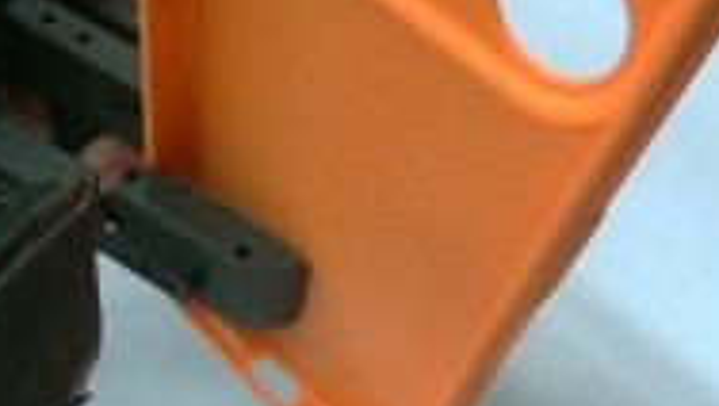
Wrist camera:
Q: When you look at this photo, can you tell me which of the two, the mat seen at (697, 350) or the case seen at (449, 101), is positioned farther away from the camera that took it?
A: The mat
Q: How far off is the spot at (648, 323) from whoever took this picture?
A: Roughly 29 centimetres
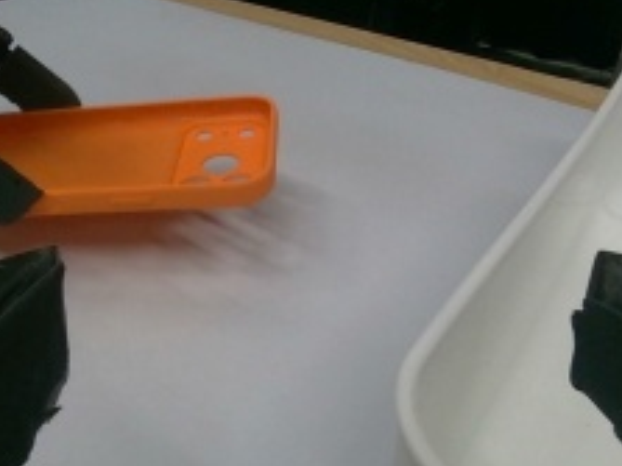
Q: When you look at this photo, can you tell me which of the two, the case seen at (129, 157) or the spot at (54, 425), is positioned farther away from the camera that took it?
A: The case seen at (129, 157)
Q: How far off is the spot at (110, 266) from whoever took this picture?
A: Roughly 26 centimetres
